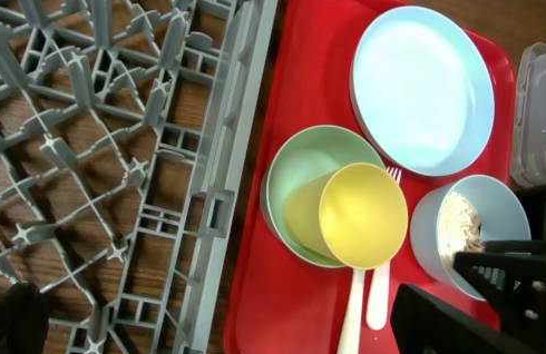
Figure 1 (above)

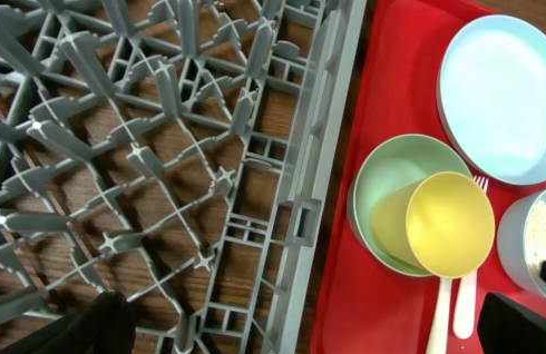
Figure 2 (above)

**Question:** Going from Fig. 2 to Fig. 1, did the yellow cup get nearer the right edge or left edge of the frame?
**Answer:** left edge

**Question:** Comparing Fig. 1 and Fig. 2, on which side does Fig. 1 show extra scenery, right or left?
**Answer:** right

